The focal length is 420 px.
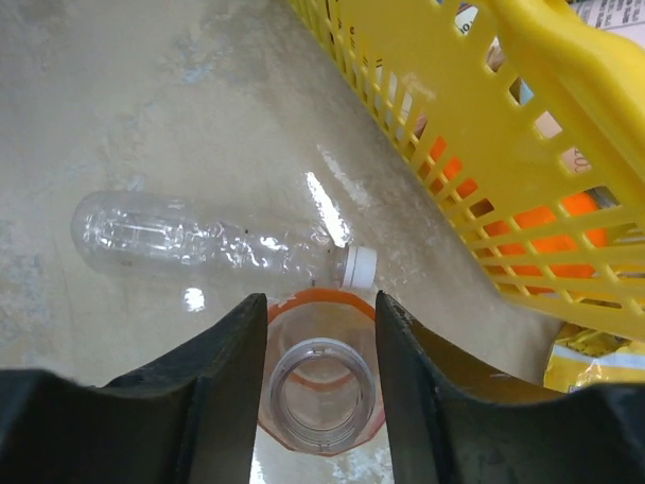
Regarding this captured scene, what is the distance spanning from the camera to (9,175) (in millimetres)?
355

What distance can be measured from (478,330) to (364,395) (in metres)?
0.213

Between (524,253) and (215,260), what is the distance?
0.225 meters

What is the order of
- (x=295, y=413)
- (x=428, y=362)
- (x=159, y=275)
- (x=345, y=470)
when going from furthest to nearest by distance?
(x=159, y=275) → (x=345, y=470) → (x=295, y=413) → (x=428, y=362)

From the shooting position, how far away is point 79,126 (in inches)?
14.21

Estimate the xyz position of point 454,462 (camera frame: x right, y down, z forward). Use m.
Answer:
(0.020, 0.033, 0.061)

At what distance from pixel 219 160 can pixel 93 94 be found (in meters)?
0.129

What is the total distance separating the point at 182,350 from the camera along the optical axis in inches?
3.65

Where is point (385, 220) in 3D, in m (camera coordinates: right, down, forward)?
(0.051, -0.017, 0.339)

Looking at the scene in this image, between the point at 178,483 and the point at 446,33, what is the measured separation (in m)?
0.172

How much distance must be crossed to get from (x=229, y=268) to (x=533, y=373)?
0.821 ft

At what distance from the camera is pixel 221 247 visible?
339 mm

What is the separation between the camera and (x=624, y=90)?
0.095 meters

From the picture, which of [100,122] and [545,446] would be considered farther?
[100,122]

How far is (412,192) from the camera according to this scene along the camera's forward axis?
34.2 cm

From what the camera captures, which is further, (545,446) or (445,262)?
(445,262)

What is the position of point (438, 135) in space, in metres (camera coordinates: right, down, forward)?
(0.066, -0.060, 0.237)

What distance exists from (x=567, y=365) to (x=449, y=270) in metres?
0.104

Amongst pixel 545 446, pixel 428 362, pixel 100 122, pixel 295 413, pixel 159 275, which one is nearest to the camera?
pixel 545 446

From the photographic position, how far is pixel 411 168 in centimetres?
32.7

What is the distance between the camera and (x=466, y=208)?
268 millimetres

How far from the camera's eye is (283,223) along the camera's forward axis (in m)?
0.341

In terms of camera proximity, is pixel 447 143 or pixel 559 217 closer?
pixel 559 217
